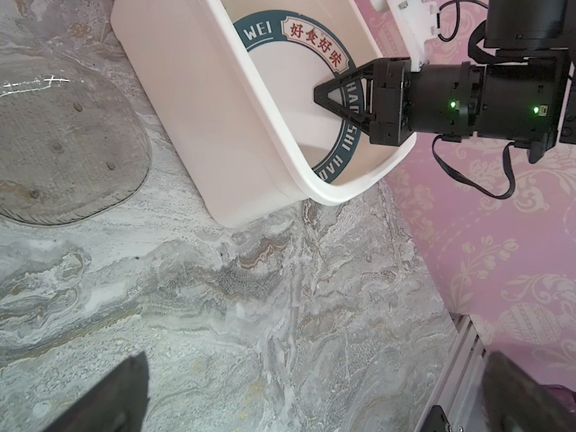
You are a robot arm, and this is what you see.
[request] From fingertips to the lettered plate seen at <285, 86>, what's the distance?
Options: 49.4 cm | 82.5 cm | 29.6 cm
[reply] 29.6 cm
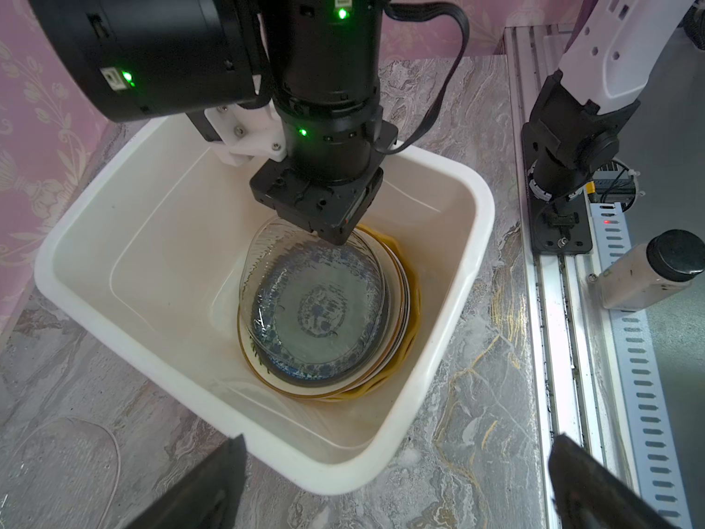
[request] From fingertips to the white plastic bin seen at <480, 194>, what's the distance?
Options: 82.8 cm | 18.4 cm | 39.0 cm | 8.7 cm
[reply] 18.4 cm
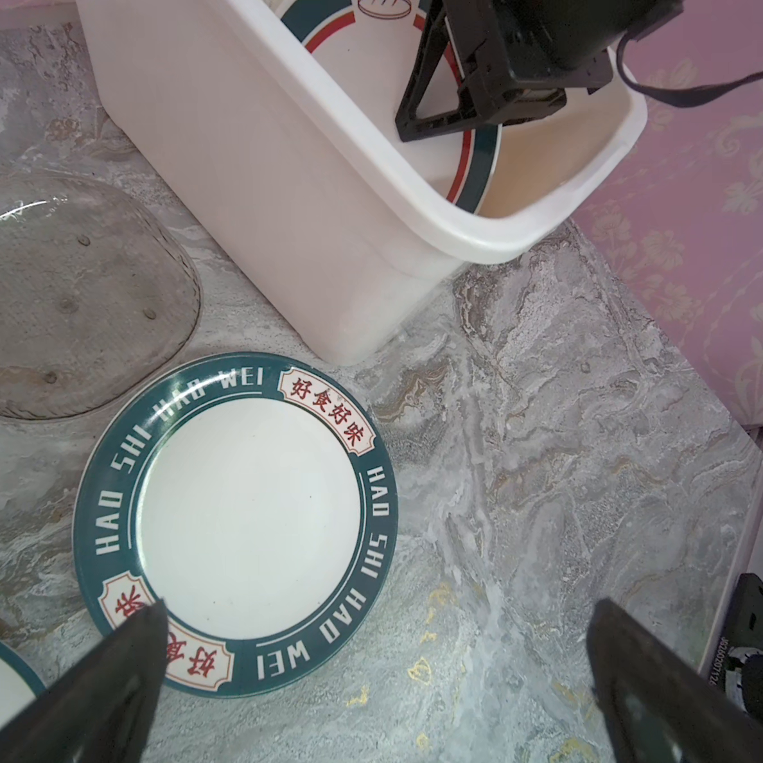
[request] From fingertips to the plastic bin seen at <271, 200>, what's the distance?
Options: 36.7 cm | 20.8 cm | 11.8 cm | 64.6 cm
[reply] 20.8 cm
